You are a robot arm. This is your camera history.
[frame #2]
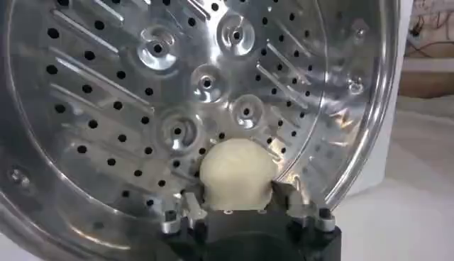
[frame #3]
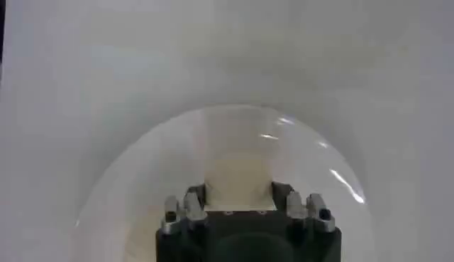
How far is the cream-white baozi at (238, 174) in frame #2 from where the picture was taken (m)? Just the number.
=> 0.190
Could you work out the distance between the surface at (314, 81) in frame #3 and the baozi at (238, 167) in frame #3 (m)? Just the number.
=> 0.151
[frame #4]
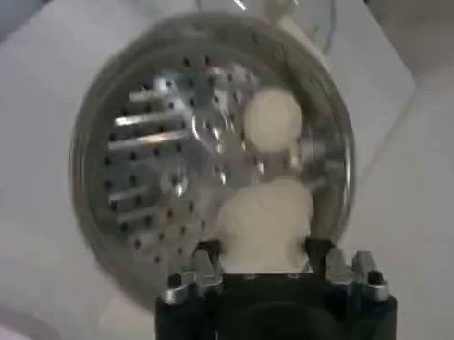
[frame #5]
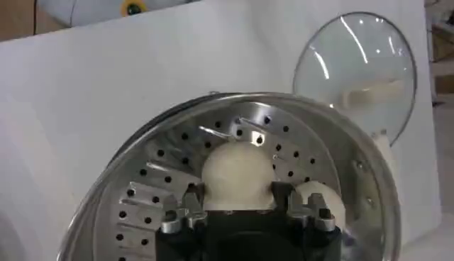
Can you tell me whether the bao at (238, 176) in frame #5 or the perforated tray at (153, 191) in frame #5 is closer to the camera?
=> bao
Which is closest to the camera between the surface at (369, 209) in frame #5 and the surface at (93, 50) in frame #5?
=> surface at (369, 209) in frame #5
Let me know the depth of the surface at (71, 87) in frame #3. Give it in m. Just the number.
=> 0.230
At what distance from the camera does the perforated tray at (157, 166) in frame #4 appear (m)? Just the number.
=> 0.333
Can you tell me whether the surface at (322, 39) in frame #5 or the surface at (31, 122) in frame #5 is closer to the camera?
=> surface at (31, 122) in frame #5
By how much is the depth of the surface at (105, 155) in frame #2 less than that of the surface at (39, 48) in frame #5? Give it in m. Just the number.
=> 0.117
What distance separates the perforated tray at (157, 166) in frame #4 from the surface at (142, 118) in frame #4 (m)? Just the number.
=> 0.052
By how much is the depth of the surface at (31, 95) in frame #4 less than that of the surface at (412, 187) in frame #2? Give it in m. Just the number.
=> 0.204
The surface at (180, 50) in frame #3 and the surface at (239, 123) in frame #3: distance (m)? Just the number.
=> 0.102
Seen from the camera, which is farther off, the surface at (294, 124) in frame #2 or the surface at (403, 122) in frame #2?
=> surface at (403, 122) in frame #2
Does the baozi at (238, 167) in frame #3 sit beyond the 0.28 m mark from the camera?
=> No
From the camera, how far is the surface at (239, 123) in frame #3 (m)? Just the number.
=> 0.236
